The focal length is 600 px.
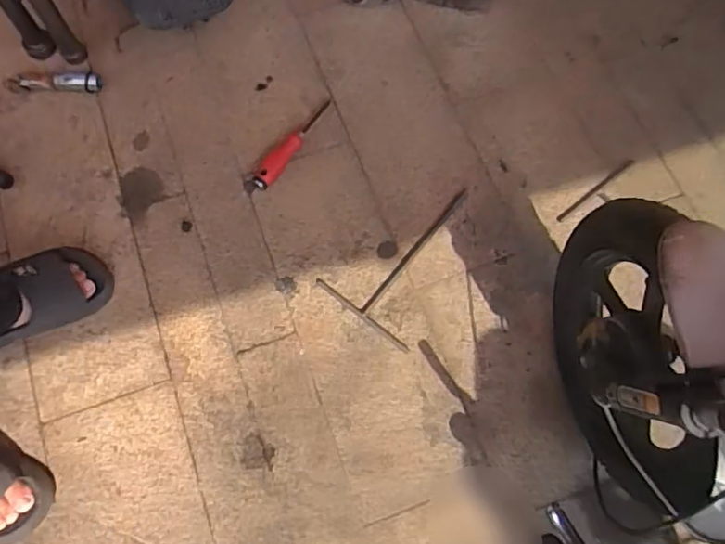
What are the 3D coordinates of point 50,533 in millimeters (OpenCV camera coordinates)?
(-429, 359, 832)

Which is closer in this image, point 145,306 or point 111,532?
point 111,532

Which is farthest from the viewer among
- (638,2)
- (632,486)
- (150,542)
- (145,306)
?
(638,2)

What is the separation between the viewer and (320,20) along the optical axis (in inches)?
46.06

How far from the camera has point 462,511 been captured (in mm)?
843

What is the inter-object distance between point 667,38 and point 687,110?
17.5 centimetres

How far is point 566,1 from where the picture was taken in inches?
46.95

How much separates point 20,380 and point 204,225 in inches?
14.15

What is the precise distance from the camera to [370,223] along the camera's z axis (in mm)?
1006

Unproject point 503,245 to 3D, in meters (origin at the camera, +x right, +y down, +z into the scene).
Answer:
(0.234, -0.044, 1.002)

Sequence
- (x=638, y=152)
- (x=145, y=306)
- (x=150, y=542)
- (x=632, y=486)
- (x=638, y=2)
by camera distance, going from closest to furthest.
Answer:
(x=632, y=486) < (x=150, y=542) < (x=145, y=306) < (x=638, y=152) < (x=638, y=2)

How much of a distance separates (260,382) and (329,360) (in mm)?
108

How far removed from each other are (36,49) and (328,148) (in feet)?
1.84

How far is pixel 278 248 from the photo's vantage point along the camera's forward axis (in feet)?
3.24

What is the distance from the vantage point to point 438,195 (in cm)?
102.5

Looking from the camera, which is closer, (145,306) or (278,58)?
(145,306)

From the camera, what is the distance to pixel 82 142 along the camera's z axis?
1.05m

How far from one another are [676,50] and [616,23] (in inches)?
5.09

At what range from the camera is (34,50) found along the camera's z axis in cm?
109.3

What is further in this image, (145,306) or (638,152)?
(638,152)

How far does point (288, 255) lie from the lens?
98.3 centimetres

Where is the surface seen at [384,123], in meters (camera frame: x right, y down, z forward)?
(0.039, -0.267, 1.085)

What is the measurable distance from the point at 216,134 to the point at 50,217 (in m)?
0.31
